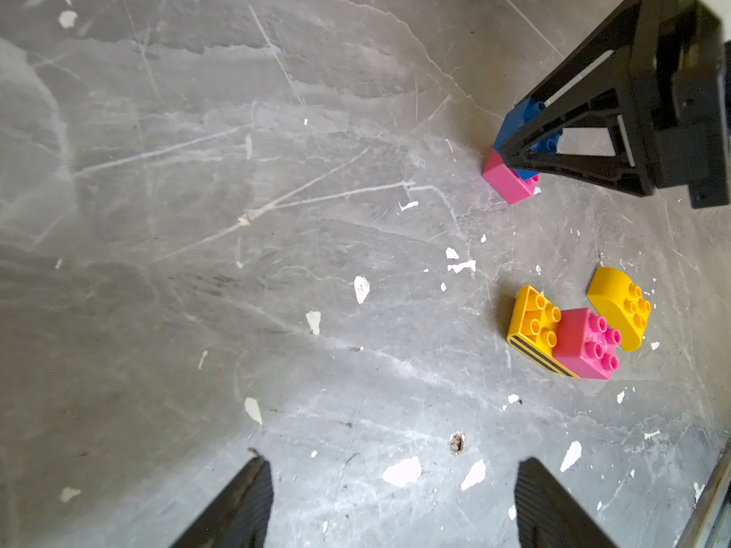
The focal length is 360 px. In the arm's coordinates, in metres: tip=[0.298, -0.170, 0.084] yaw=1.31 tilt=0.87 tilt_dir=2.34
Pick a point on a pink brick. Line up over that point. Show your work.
Pink brick: pixel (509, 180)
Where the gripper would land: (301, 436)
Gap right in the image ≈ 0.124 m
Gap up in the image ≈ 0.140 m
Image right, in the arm's axes = (cos(yaw), sin(yaw)) = (cos(1.31), sin(1.31)) = (0.258, 0.966)
Image up, in the arm's axes = (-sin(yaw), cos(yaw)) = (-0.966, 0.258)
Move = gap right × image right + gap up × image up = 0.124 × (0.258, 0.966) + 0.140 × (-0.966, 0.258) = (-0.103, 0.156) m
Goal = tip + move = (0.298, -0.170) + (-0.103, 0.156) = (0.195, -0.014) m
Distance to move = √((-0.103)² + 0.156²) = 0.187 m
Already lined up (within 0.02 m)? 0.187 ≥ 0.02, so no
